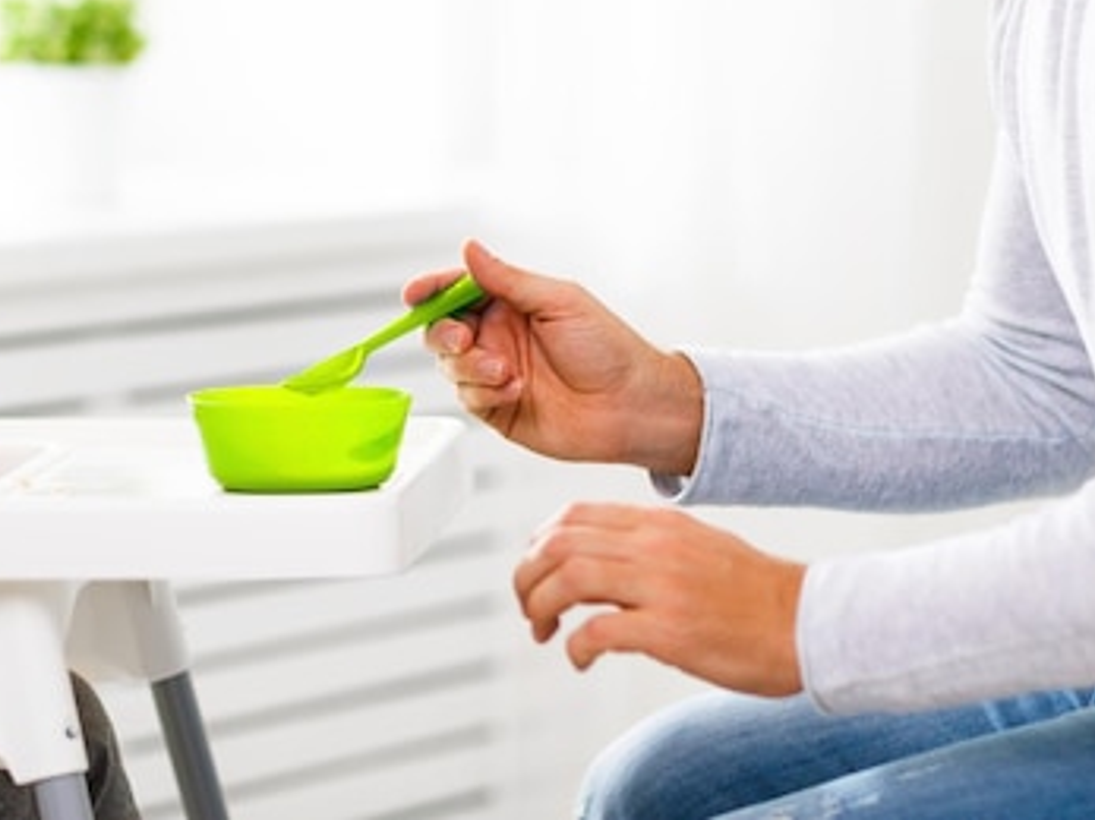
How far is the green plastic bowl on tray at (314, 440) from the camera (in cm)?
227.1
